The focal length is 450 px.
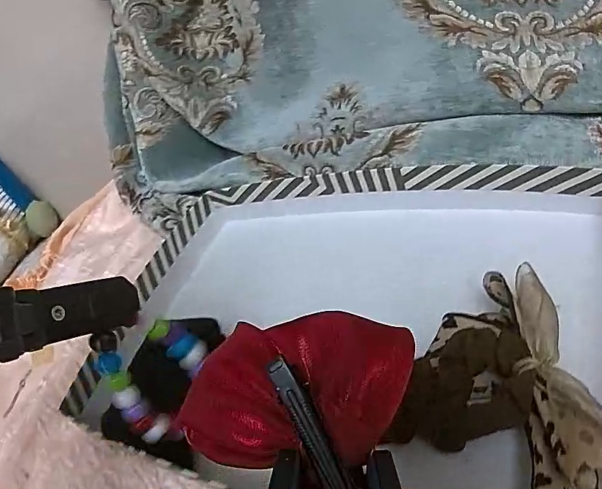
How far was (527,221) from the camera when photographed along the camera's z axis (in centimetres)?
26.6

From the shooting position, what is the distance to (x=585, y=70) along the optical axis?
0.919 feet

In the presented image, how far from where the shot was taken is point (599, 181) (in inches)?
9.10

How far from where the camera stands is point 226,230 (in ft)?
1.325

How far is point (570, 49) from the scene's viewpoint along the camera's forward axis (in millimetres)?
282

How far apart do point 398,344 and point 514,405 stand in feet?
0.236

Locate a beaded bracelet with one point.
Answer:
(146, 395)

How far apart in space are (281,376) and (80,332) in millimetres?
76

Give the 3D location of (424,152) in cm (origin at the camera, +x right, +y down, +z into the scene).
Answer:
(9.6, -7.6, 34.6)

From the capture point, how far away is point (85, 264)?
1.599ft

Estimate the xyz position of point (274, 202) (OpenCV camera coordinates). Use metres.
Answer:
(-0.022, -0.035, 0.373)

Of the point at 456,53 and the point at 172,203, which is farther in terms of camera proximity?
the point at 172,203

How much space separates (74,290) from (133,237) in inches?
14.58

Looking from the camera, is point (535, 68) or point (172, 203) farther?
point (172, 203)

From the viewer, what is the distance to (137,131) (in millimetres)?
477

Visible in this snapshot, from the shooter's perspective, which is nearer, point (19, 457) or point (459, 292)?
point (459, 292)

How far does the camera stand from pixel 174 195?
0.478 metres

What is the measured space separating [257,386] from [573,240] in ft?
0.708

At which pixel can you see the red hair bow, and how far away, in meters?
(303, 395), 0.116 meters
